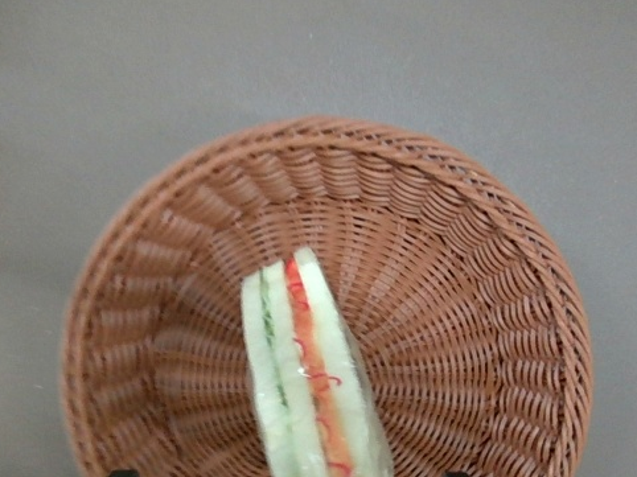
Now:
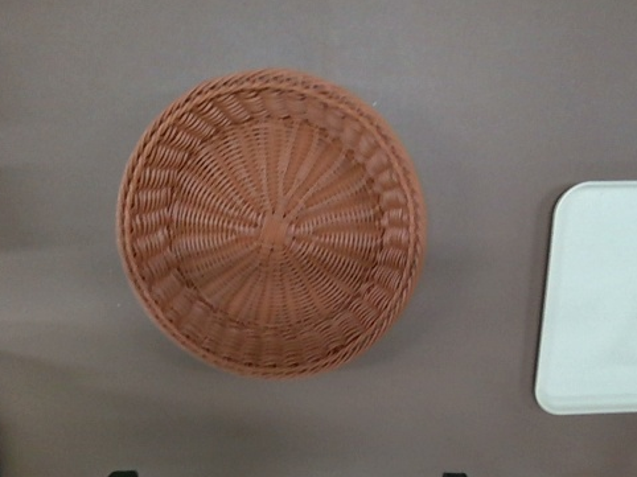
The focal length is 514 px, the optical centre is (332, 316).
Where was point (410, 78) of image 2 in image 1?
[612, 236]
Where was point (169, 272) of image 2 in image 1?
[135, 375]
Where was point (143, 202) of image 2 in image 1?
[140, 258]
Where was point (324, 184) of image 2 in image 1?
[428, 338]
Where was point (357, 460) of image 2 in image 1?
out of view
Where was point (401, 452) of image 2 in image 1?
out of view
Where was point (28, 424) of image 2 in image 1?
out of view
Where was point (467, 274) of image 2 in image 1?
out of view
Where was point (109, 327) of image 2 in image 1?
[9, 413]
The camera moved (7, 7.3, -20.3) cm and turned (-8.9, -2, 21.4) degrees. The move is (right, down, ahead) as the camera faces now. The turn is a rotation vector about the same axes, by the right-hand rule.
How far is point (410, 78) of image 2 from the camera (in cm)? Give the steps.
In image 1: (612, 236)
Lens distortion: small
Without the rotation = (612, 236) rotated by (8.9, 2, -21.4) degrees = (583, 42)
Disparity in x = 583 − 410 = 173 px
Pixels from centre = 583 − 332 = 251 px
Depth = (focal length × move right − pixels from centre × move ahead) / disparity = (514 × 7 − 251 × (-20.3)) / 173 = (3598 − (-5095.3)) / 173 = 8693.3 / 173 = 50.3 cm
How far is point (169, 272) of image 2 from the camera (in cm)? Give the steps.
In image 1: (135, 375)
Lens distortion: small
Without the rotation = (135, 375) rotated by (8.9, 2, -21.4) degrees = (177, 359)
Disparity in y = 359 − 272 = 87 px
Pixels from centre = 359 − 316 = 43 px
Depth = (focal length × move down − pixels from centre × move ahead) / disparity = (514 × 7.3 − 43 × (-20.3)) / 87 = (3752.2 − (-872.9)) / 87 = 4625.1 / 87 = 53.2 cm
